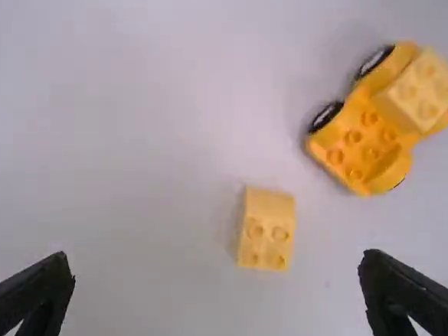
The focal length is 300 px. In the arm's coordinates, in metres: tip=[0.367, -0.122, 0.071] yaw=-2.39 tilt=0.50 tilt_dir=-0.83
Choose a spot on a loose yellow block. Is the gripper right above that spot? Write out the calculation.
Loose yellow block: pixel (266, 228)
Going straight down, the gripper lands at: (216, 217)
Error right in the image ≈ 0.031 m
Error up in the image ≈ -0.004 m
Image right, in the arm's axes = (cos(yaw), sin(yaw)) = (cos(-2.39), sin(-2.39)) = (-0.731, -0.683)
Image up, in the arm's axes = (-sin(yaw), cos(yaw)) = (0.683, -0.731)
Move = error right * image right + error up * image up = 0.031 * (-0.731, -0.683) + (-0.004) * (0.683, -0.731) = (-0.025, -0.018) m
Target = tip + move = (0.367, -0.122) + (-0.025, -0.018) = (0.342, -0.140) m
Length of the move = sqrt((-0.025)^2 + (-0.018)^2) = 0.031 m
Lined up (within 0.02 m)? 0.031 >= 0.02, so no
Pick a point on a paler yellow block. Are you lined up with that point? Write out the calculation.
Paler yellow block: pixel (422, 91)
Going straight down, the gripper lands at: (216, 217)
Error right in the image ≈ 0.117 m
Error up in the image ≈ 0.075 m
Image right, in the arm's axes = (cos(yaw), sin(yaw)) = (cos(-2.39), sin(-2.39)) = (-0.731, -0.683)
Image up, in the arm's axes = (-sin(yaw), cos(yaw)) = (0.683, -0.731)
Move = error right * image right + error up * image up = 0.117 * (-0.731, -0.683) + 0.075 * (0.683, -0.731) = (-0.034, -0.135) m
Target = tip + move = (0.367, -0.122) + (-0.034, -0.135) = (0.333, -0.257) m
Length of the move = sqrt((-0.034)^2 + (-0.135)^2) = 0.139 m
Lined up (within 0.02 m)? 0.139 >= 0.02, so no
